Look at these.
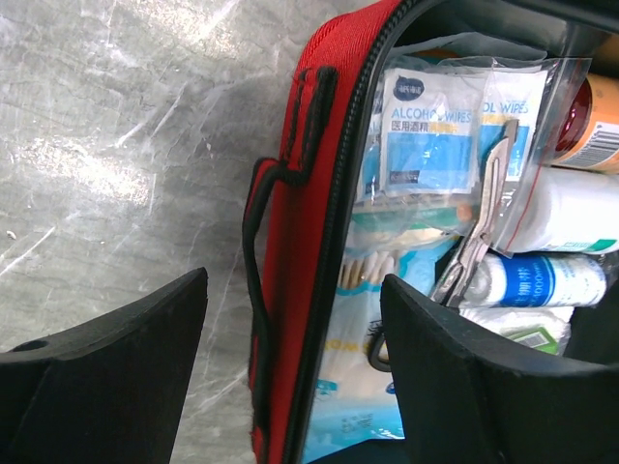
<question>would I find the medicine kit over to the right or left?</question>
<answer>right</answer>
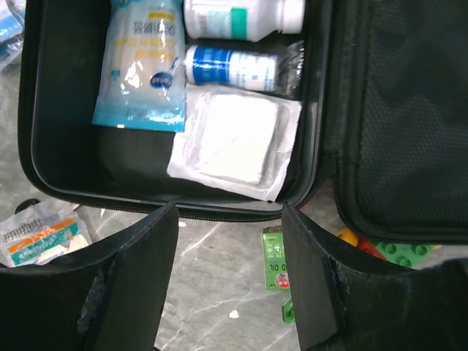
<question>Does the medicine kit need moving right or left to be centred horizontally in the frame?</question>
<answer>left</answer>
